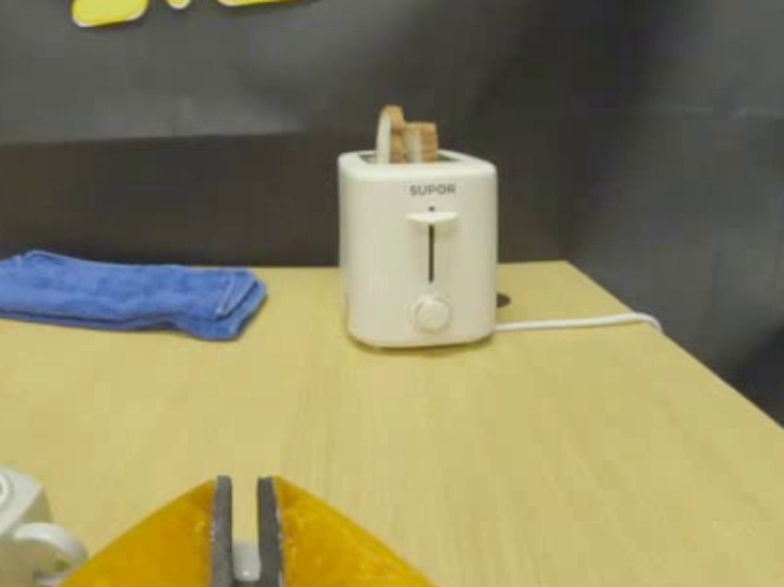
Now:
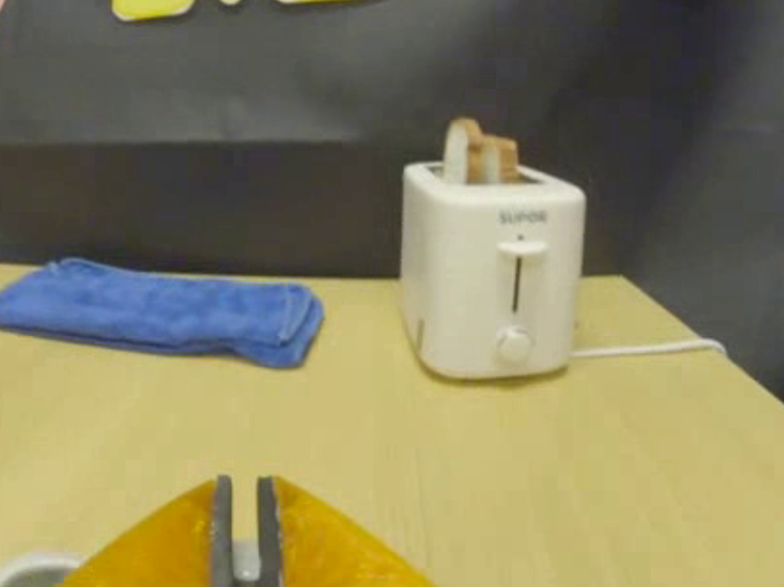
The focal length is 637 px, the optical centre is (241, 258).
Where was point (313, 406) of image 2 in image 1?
[247, 376]
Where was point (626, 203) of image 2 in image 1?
[561, 188]
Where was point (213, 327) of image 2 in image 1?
[156, 304]
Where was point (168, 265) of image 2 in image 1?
[127, 257]
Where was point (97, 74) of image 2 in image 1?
[58, 77]
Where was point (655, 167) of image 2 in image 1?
[590, 151]
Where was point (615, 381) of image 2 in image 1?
[543, 352]
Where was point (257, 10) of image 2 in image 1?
[204, 14]
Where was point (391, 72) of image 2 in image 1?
[328, 67]
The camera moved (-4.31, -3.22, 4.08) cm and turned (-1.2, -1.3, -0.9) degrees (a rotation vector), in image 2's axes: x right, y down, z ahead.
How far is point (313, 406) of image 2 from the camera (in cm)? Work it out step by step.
Same point in image 1: (247, 376)
Lens distortion: too large to triangulate
Depth ≈ 44.4 cm
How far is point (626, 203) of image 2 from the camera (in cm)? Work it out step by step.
Same point in image 1: (561, 188)
Lens distortion: too large to triangulate
Depth ≈ 62.3 cm
